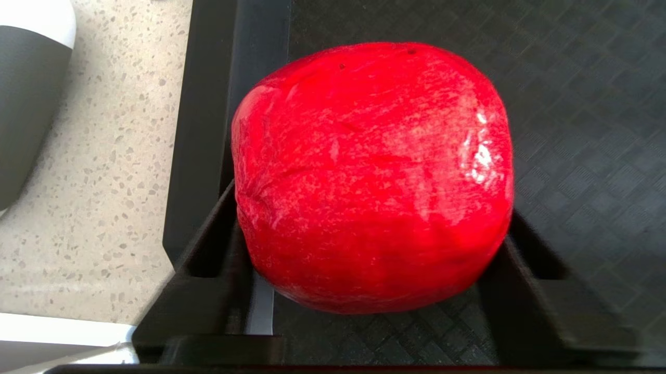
* **viewer distance to pixel column 24, row 54:** 18.8 cm
* **distance camera to pixel column 46, row 32:** 19.3 cm
* **line length pixel column 46, row 32 to pixel column 43, row 27:** 0.3 cm
* **d(pixel column 42, row 52, pixel column 24, row 54):** 0.9 cm
